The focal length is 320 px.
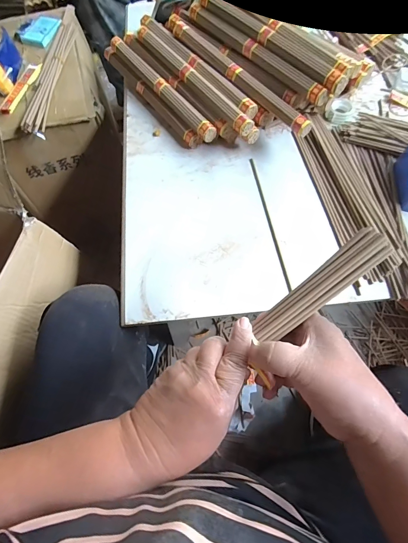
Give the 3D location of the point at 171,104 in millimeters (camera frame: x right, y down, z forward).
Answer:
(-58, -296, 566)

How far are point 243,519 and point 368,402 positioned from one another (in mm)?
109

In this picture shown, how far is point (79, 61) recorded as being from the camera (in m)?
0.724

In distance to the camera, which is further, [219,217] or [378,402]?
[219,217]

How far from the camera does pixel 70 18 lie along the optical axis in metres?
0.789

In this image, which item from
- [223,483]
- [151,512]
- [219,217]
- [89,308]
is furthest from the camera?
[219,217]

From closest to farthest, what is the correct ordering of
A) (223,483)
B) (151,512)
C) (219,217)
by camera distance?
(151,512)
(223,483)
(219,217)

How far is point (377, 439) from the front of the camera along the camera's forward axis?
0.209m

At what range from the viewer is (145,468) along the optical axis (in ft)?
0.742

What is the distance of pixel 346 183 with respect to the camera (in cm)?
51.0

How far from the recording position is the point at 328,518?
35.4 centimetres

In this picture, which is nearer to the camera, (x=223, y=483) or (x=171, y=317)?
(x=223, y=483)

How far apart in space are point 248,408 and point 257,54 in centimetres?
72.5

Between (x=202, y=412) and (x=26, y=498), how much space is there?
0.131m

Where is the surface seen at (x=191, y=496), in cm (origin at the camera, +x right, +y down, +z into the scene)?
(-0.8, 14.8, 21.1)

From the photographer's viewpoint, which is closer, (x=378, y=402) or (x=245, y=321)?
(x=378, y=402)

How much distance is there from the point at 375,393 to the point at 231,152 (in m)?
0.448

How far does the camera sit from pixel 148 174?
0.534 metres

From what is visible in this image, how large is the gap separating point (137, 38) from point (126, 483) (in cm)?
71.3

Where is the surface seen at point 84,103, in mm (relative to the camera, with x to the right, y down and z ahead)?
(-249, -350, 666)

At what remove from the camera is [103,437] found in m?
0.237

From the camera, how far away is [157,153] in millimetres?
558

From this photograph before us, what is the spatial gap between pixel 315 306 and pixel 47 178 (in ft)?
2.363
